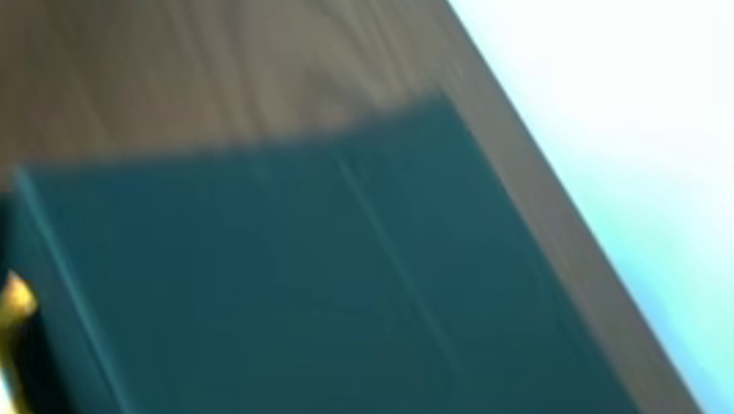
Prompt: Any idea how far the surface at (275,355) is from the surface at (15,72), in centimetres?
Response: ~17.7 cm

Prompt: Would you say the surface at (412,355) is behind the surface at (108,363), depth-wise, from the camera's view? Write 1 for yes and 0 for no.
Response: 1

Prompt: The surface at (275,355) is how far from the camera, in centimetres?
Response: ~32.5 cm

